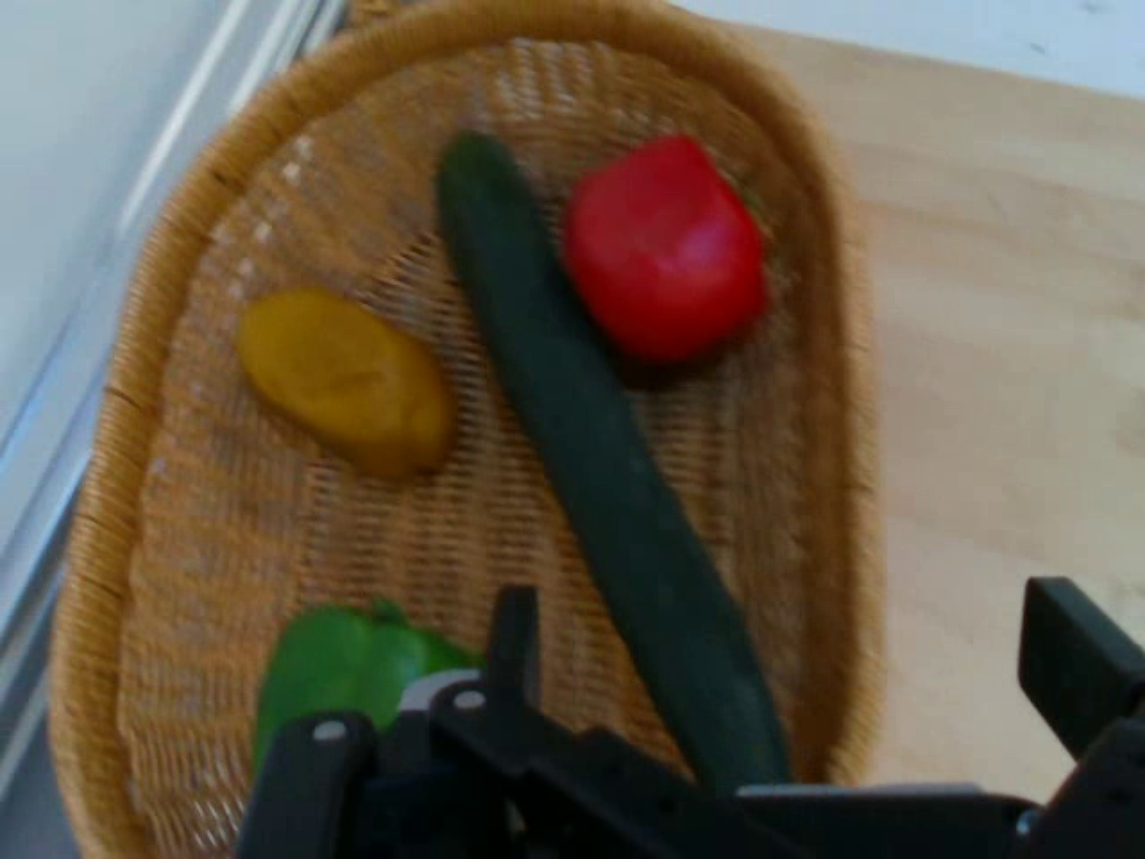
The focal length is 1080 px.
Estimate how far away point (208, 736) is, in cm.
38.6
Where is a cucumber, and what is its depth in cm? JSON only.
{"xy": [677, 618], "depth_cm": 33.1}
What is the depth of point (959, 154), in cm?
42.8
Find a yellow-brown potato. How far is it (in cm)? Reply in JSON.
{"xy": [360, 383], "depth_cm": 38.1}
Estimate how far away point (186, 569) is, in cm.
40.1
